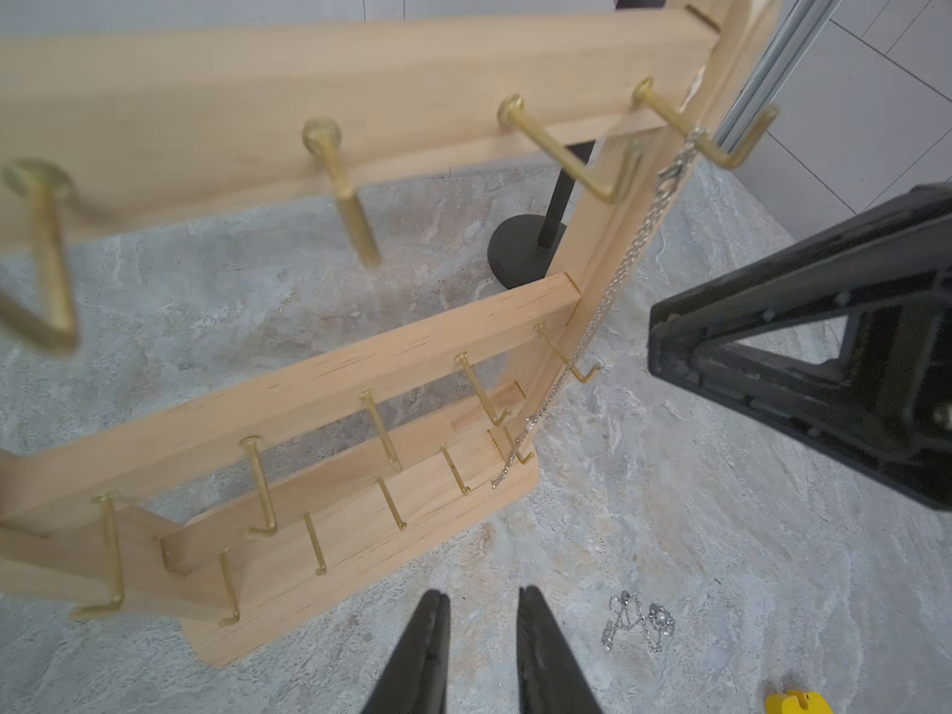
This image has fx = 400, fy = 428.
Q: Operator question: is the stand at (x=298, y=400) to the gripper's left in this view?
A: yes
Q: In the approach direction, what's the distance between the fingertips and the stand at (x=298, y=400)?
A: The stand at (x=298, y=400) is 0.052 meters ahead.
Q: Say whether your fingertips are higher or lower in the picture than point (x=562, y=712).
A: The fingertips are higher in the picture.
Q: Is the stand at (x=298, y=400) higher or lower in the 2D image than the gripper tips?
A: The stand at (x=298, y=400) is higher in the 2D image.
